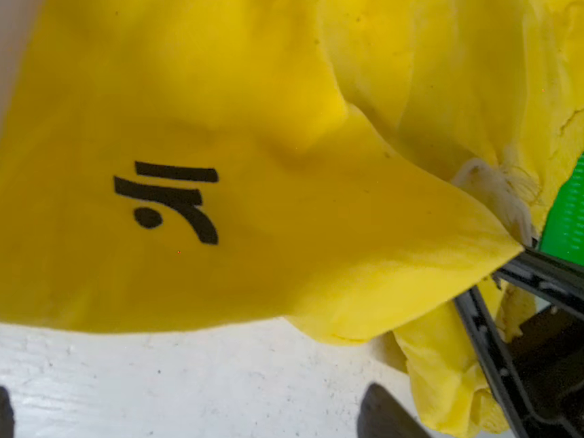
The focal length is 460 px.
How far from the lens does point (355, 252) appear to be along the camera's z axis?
0.142 metres

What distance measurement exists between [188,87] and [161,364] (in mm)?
112

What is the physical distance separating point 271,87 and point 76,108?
0.073 m

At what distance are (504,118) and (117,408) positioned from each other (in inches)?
11.58

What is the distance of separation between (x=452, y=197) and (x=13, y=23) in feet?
0.519

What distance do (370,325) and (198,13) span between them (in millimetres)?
108

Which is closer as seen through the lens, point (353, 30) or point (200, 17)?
point (200, 17)

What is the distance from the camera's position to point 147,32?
134mm

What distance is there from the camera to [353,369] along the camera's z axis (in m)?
0.324

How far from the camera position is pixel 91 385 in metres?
0.171

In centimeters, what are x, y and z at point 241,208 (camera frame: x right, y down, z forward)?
(-1.6, -0.3, 14.0)

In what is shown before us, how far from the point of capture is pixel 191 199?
0.131m

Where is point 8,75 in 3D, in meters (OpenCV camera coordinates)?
(-0.086, -0.040, 0.120)

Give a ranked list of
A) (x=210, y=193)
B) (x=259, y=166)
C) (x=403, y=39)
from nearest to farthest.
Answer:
1. (x=210, y=193)
2. (x=259, y=166)
3. (x=403, y=39)

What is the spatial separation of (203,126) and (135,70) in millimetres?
30

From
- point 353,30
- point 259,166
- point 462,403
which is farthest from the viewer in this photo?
point 462,403

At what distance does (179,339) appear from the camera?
0.202 metres

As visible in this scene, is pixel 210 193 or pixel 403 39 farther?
pixel 403 39

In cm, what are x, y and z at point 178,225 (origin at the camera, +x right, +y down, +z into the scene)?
(-3.1, 0.2, 12.3)

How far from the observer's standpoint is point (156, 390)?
19.8cm

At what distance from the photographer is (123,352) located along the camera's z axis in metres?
0.179

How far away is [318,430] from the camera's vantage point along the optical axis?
1.005 feet

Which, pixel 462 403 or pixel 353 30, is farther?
pixel 462 403
